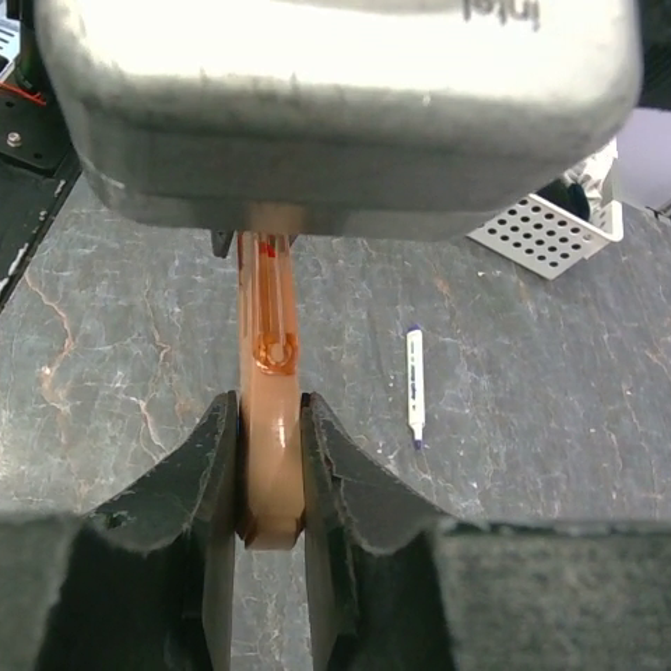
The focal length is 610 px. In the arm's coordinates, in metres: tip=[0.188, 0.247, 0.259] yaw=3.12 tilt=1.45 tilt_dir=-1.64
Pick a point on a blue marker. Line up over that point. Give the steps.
Blue marker: pixel (414, 332)
Where the gripper would land: (271, 405)
Error right in the picture ≈ 0.224 m
Error up in the picture ≈ 0.217 m
Picture right, in the arm's axes = (cos(yaw), sin(yaw)) = (cos(3.12), sin(3.12)) = (-1.000, 0.022)
Picture up, in the arm's axes = (-sin(yaw), cos(yaw)) = (-0.022, -1.000)
Move = error right × picture right + error up × picture up = 0.224 × (-1.000, 0.022) + 0.217 × (-0.022, -1.000) = (-0.229, -0.212) m
Goal = tip + move = (0.188, 0.247) + (-0.229, -0.212) = (-0.041, 0.035) m
Distance to move = √((-0.229)² + (-0.212)²) = 0.312 m
Already lined up (within 0.02 m)? 0.312 ≥ 0.02, so no
